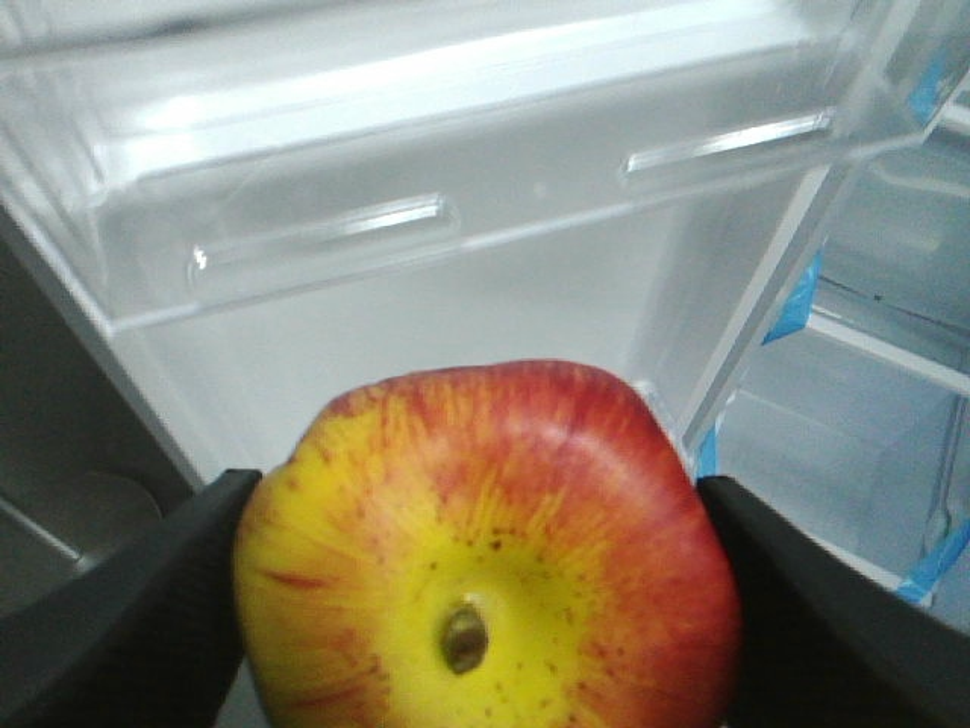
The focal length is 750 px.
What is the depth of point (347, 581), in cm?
9.1
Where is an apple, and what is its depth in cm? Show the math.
Location: (479, 546)
Edge pixels: (235, 544), (719, 544)
Span in the image = 719 - 235 = 484 px
Physical span: about 6.4 cm
Depth = focal length * physical span / span in the image = 750 * 6.4 / 484 = 9.9 cm
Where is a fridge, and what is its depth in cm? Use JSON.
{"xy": [278, 205], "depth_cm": 23.6}
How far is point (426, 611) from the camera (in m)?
0.09
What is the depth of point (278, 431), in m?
0.45
